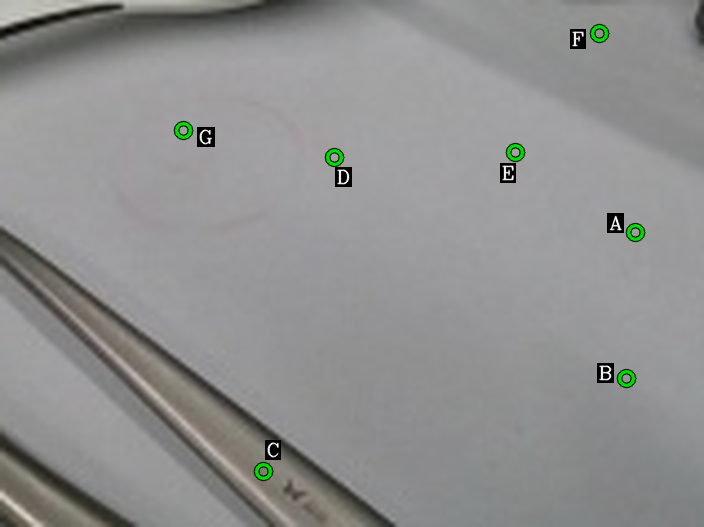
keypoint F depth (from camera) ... 21 centimetres
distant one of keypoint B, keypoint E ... keypoint E
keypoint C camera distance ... 15 centimetres
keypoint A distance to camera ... 18 centimetres
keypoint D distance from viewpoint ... 19 centimetres
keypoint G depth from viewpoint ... 20 centimetres
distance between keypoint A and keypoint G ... 9 centimetres
